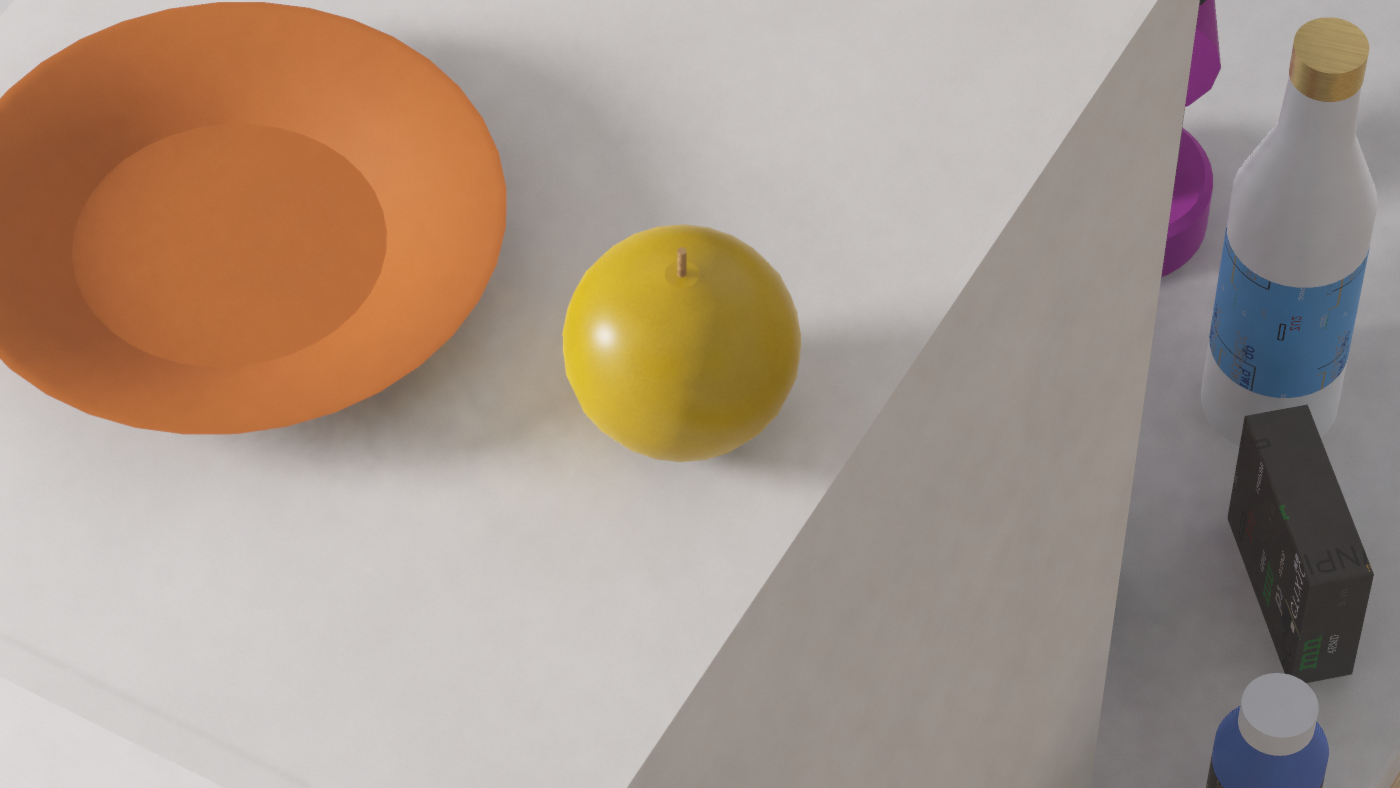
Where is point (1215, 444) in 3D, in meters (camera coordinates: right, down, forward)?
(0.224, 0.022, 1.924)

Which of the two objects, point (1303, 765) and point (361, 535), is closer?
point (361, 535)

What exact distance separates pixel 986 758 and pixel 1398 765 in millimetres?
312

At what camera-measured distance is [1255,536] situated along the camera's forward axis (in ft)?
6.095

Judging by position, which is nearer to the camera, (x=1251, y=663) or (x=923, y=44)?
(x=923, y=44)

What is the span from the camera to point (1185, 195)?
77.31 inches

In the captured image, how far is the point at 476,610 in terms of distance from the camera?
1.234 meters

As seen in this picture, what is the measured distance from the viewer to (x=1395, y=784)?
292.3 cm

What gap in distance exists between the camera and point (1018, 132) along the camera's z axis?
4.402 feet

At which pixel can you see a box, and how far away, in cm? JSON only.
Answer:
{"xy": [1299, 544], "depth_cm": 180.0}

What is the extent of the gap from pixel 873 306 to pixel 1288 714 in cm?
48.0

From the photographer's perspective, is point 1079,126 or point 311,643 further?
point 1079,126

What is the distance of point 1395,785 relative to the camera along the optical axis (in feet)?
9.588

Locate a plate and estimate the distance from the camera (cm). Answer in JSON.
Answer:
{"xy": [238, 217], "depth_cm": 131.5}

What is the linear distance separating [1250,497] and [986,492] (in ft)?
1.454

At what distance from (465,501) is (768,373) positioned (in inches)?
3.80

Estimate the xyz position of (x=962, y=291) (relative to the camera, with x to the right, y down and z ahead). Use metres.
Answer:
(0.077, -0.030, 1.305)

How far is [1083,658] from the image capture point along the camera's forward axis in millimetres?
1682

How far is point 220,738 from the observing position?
1208 millimetres
